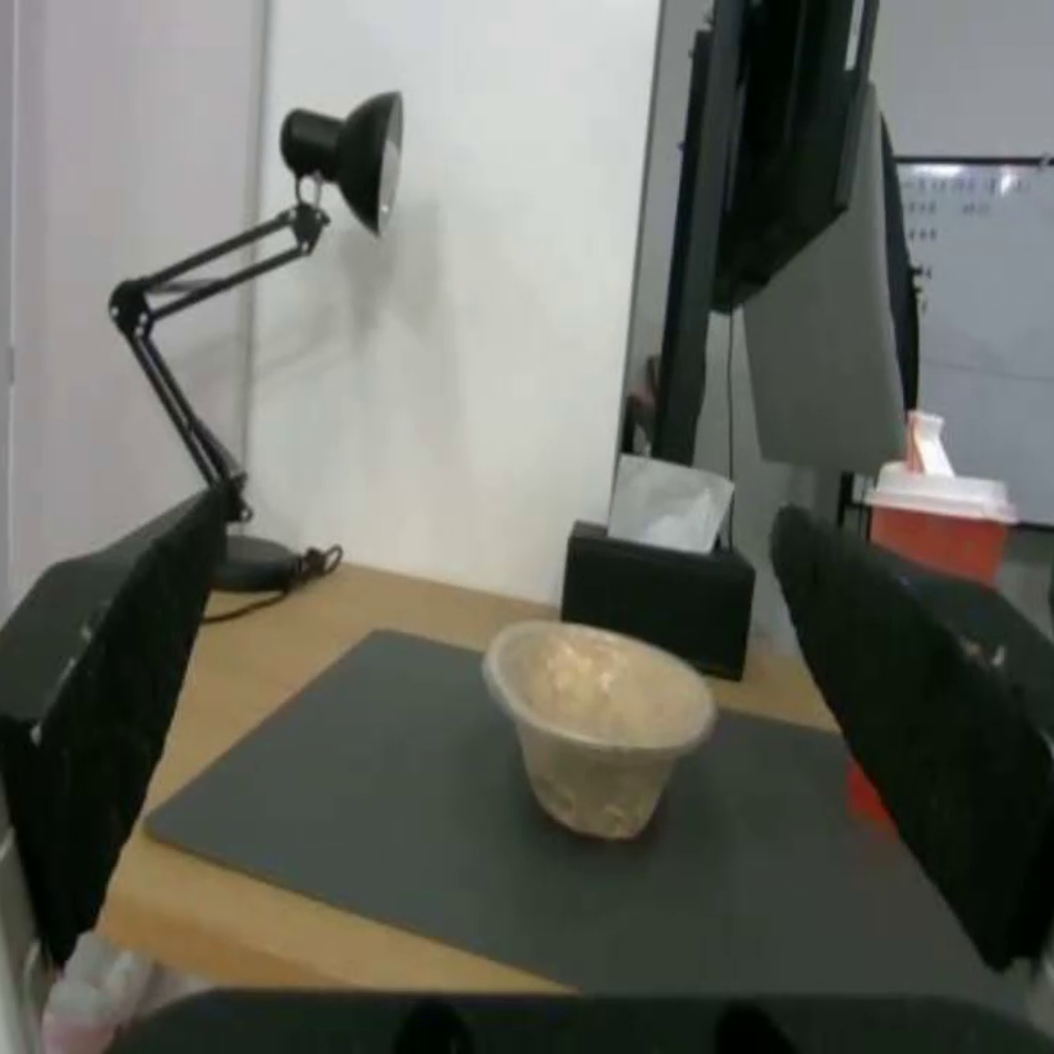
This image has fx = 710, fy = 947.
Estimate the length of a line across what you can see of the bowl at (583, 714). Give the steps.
True size ≈ 13.9 cm
Edges: (488, 649), (670, 775)
Size in the image = √((670 - 488)² + (775 - 649)²) = 221 px
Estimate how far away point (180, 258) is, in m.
1.064
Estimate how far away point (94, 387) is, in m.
1.112
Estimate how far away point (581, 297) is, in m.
0.933
